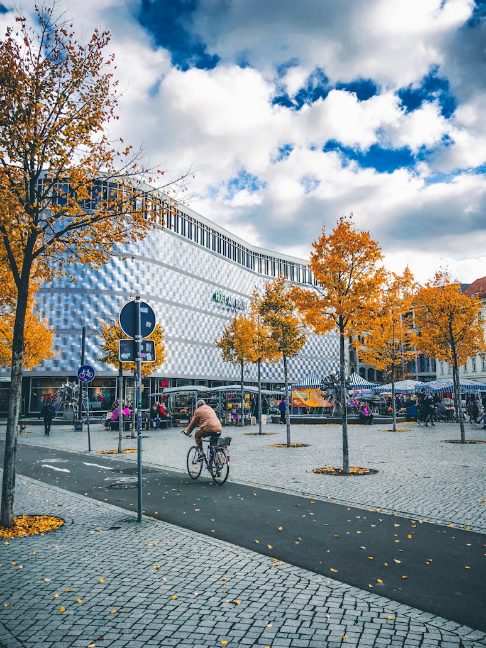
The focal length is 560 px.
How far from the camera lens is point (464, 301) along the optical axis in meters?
23.8

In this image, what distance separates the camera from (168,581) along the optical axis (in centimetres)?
546

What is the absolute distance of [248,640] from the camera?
415 cm

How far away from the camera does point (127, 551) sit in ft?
21.3

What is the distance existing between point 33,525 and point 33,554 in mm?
1421

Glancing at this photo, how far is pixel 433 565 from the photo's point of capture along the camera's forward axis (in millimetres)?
5899

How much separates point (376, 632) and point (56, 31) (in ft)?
28.2

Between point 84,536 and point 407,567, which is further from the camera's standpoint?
point 84,536

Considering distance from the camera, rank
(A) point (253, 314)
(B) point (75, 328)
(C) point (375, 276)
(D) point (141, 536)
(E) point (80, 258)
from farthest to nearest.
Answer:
(B) point (75, 328) > (A) point (253, 314) > (C) point (375, 276) > (E) point (80, 258) > (D) point (141, 536)

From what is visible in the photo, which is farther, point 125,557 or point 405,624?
point 125,557

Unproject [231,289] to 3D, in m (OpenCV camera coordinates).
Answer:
(-1.54, -4.46, 71.94)

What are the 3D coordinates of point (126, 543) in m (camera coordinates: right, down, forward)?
(-1.40, 2.63, 6.83)

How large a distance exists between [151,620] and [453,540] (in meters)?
4.06

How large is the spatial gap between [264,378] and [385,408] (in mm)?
38471

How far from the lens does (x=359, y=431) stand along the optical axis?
28.1 metres

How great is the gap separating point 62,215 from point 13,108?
5.38 feet

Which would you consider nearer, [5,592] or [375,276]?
[5,592]

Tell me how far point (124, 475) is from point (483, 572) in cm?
889

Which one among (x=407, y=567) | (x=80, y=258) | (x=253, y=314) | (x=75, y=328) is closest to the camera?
(x=407, y=567)

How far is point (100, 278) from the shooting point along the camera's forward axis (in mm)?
51620

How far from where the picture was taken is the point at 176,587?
5.30 m

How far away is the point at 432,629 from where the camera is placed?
4.33m

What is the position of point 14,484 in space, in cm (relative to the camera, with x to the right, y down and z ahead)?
(-310, 217, 767)
